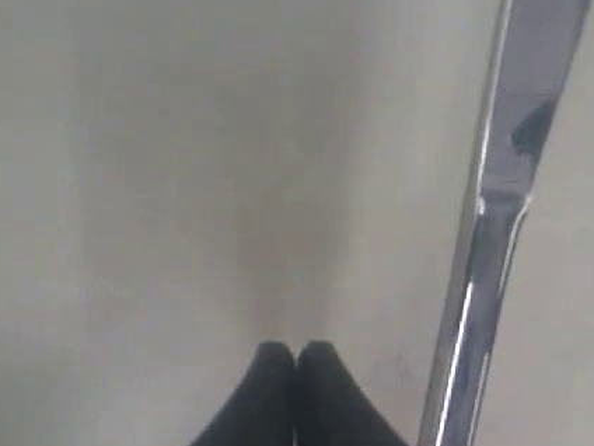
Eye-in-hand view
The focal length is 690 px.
Query: Work out how far the point at (264, 307) is from the camera's viewpoint. No need to be exact.
Result: 14 centimetres
Query: What's the distance between the knife located at (493, 198) and the point at (489, 432)? No need to be exact.
Result: 6 centimetres
Query: How far from the point at (394, 291) is the point at (527, 178)? No need to be exact.
Result: 3 centimetres
Query: The point at (241, 110) to the point at (458, 392), how far? No need to be exact.
Result: 8 centimetres
Query: Find the distance between the knife located at (493, 198) and the camera. No need to be exact.
Result: 14 centimetres
Query: Quick one: depth of the point at (241, 110)? No need to be exact.
Result: 12 centimetres
Query: Can you estimate how far the point at (461, 194) is from the point at (264, 307)? No need to be exact.
Result: 5 centimetres
Query: Give the depth of the point at (489, 432) relative to the camera. No need to be exact.
Result: 16 centimetres
